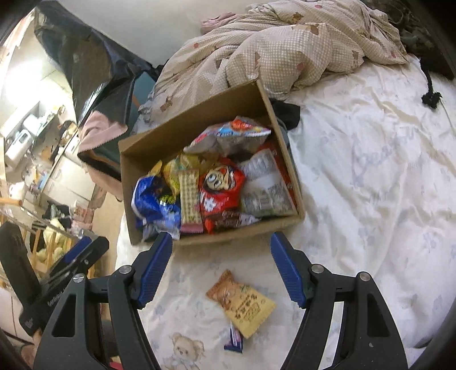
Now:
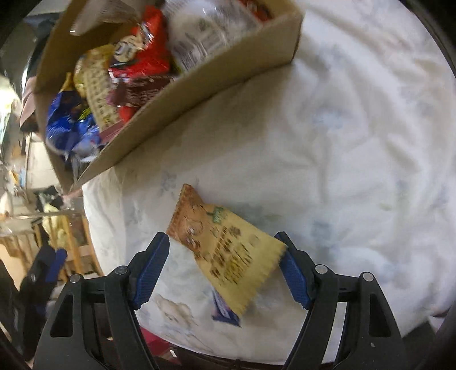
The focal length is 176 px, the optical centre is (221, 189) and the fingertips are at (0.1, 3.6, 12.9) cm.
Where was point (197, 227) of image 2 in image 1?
[232, 293]
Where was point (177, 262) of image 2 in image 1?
[205, 313]
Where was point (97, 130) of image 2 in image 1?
[180, 220]
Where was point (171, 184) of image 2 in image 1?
[215, 266]
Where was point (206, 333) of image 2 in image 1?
[210, 364]
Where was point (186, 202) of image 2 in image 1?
[227, 279]
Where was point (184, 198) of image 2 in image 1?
[225, 277]
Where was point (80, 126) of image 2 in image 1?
[163, 208]
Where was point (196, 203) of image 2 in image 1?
[234, 281]
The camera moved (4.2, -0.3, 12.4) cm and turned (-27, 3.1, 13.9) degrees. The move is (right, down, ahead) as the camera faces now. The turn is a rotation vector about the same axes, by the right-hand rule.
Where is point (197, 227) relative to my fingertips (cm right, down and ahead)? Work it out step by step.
In image 1: (232, 293)
Lens distortion: too large to triangulate
Estimated depth ≈ 13.1 cm
Right of the camera = (x − centre x) × depth / focal length = (197 − 221) × 13.1 / 176 = -1.8 cm
Down from the camera = (y − centre y) × depth / focal length = (227 − 189) × 13.1 / 176 = 2.8 cm
From the fingertips = (right, down, depth) − fingertips = (-1.8, 2.8, 13.1) − (0.1, 3.6, 12.9) = (-1.9, -0.8, 0.2) cm
If I closed now, would that point be between the fingertips? yes
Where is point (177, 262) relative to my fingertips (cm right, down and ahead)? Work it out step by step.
In image 1: (205, 313)
Lens distortion: too large to triangulate
Estimated depth ≈ 17.3 cm
Right of the camera ≈ -4.6 cm
Down from the camera ≈ 7.9 cm
From the fingertips = (right, down, depth) − fingertips = (-4.6, 7.9, 17.3) − (0.1, 3.6, 12.9) = (-4.7, 4.3, 4.4) cm
If I closed now, would that point be between the fingertips? no
